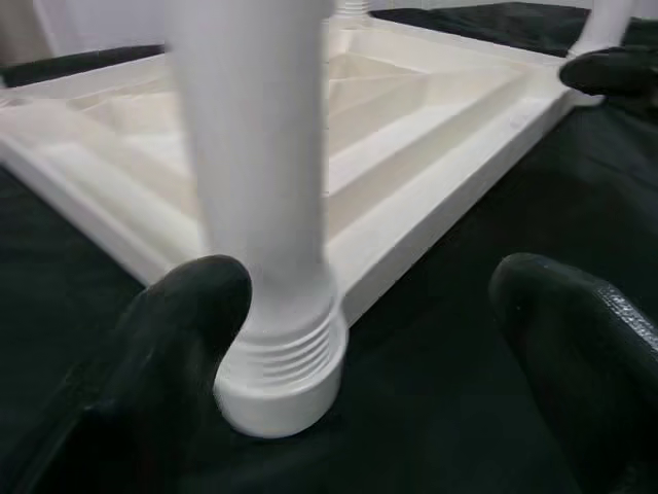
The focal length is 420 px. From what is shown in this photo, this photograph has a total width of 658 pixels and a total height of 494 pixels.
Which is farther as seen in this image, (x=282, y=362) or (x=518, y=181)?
(x=518, y=181)

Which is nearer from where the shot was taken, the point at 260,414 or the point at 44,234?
the point at 260,414

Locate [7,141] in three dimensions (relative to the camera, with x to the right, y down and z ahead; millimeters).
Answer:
(-162, -53, 206)

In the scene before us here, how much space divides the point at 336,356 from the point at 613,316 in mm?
98

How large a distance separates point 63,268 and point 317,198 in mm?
149

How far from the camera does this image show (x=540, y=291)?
0.08 metres

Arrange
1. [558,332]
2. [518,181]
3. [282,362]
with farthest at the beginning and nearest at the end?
[518,181], [282,362], [558,332]

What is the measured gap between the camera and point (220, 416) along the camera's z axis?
0.511ft

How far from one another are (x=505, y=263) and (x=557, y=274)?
0.051 ft

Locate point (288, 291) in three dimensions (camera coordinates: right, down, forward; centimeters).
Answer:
(-1.4, 1.4, 12.8)

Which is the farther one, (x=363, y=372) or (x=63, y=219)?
(x=63, y=219)

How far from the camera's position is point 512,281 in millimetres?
91

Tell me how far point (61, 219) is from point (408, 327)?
18.6 centimetres

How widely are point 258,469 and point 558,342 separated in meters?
0.11

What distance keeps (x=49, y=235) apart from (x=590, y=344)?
0.24 meters

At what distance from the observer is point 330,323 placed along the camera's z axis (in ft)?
0.48

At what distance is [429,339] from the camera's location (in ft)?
0.60

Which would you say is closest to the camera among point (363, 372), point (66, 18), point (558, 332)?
point (558, 332)

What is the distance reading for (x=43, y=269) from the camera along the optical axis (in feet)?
0.65

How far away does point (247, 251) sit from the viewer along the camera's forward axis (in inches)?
4.58

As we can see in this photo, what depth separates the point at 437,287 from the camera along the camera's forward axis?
0.682 ft

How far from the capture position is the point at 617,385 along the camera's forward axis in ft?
0.21

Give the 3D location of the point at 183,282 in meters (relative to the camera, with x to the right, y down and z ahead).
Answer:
(-0.029, 0.007, 0.080)
